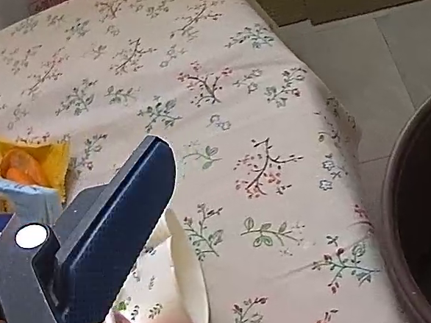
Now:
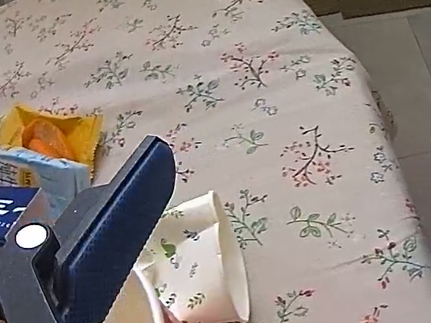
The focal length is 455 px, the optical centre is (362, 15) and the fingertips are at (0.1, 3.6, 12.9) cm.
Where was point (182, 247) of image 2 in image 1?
[142, 261]
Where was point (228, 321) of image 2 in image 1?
out of view
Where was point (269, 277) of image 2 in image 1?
[226, 286]
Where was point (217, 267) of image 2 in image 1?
[171, 279]
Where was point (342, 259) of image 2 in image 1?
[293, 266]
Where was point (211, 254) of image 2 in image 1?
[165, 268]
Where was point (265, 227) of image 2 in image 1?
[221, 239]
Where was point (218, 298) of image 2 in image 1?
[174, 308]
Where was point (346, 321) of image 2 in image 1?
out of view
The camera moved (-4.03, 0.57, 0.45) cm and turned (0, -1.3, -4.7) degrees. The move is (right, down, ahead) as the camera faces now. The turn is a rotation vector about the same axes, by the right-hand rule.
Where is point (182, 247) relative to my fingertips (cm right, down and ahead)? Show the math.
Match in image 1: (142, 261)
Lens distortion: too large to triangulate
Estimated depth ~ 23.9 cm
Right of the camera ~ -11.1 cm
Down from the camera ~ 14.4 cm
From the fingertips = (right, down, depth) - fingertips = (-11.1, 14.4, 23.9) - (0.1, 3.6, 12.9) = (-11.2, 10.8, 11.0) cm
Would closing now pinch that exact spot? no
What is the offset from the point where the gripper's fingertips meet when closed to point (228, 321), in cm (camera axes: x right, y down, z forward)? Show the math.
Match in image 1: out of view, so can't triangulate
Estimated depth ~ 21.0 cm
Right of the camera ~ -7.7 cm
Down from the camera ~ 17.6 cm
From the fingertips = (right, down, depth) - fingertips = (-7.7, 17.6, 21.0) - (0.1, 3.6, 12.9) = (-7.8, 14.0, 8.1) cm
Would closing now pinch that exact spot? no
